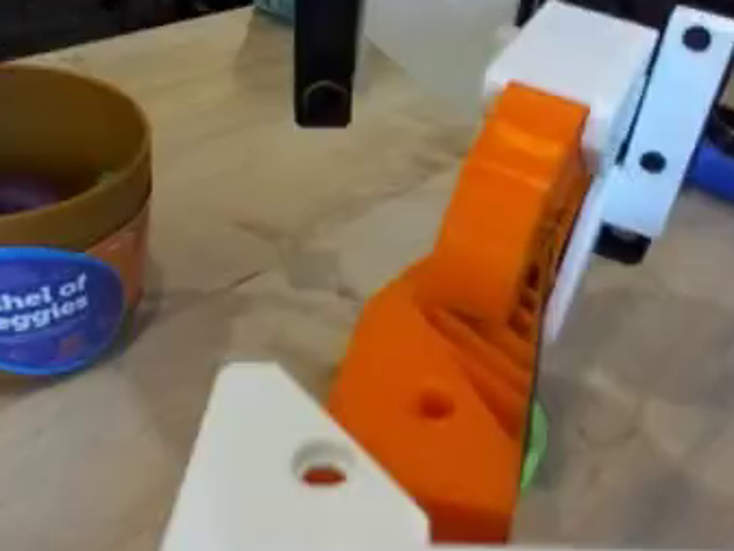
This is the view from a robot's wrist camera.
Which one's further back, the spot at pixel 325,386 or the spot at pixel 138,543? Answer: the spot at pixel 325,386
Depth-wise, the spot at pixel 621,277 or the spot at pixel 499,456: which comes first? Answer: the spot at pixel 499,456
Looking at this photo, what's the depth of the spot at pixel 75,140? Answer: about 0.375m
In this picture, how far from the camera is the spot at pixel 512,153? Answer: about 0.131m
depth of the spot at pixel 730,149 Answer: about 0.524m
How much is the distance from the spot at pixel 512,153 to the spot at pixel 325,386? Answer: about 0.249m
